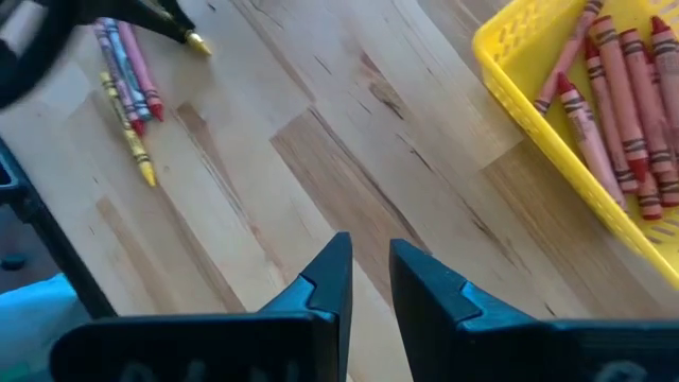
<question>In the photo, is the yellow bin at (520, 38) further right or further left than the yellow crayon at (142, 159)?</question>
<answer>right</answer>
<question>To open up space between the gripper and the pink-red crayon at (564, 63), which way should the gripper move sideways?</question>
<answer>left</answer>
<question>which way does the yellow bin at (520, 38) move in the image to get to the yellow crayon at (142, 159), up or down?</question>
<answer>down</answer>
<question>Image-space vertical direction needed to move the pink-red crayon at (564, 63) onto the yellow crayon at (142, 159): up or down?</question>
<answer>down</answer>
